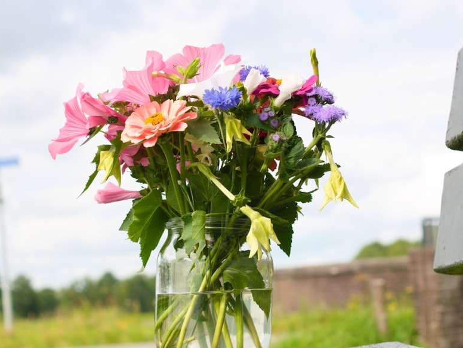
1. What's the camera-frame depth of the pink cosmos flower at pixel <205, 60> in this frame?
around 0.829 m
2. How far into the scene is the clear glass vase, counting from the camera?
around 0.769 m
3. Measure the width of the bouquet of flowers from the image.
around 0.248 m
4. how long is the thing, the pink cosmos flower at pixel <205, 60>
around 0.073 m
